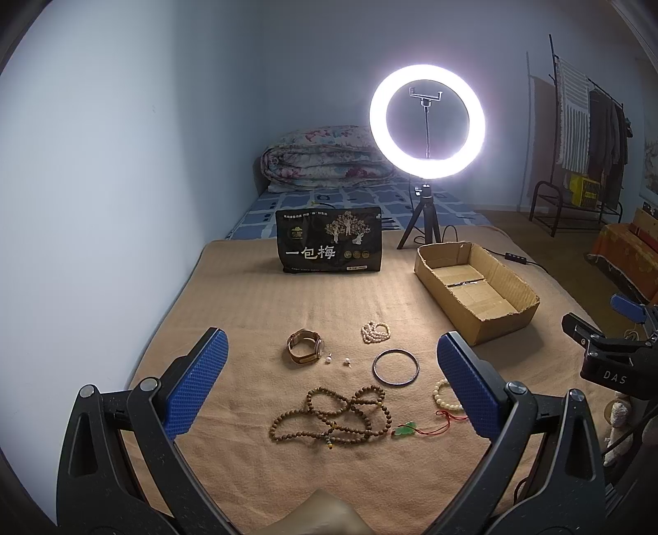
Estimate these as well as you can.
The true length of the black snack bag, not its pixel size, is 9.2 inches.
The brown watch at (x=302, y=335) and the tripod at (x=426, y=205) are 15.8 inches apart.
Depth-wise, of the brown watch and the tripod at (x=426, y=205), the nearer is the brown watch.
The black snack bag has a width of 5.5 inches.
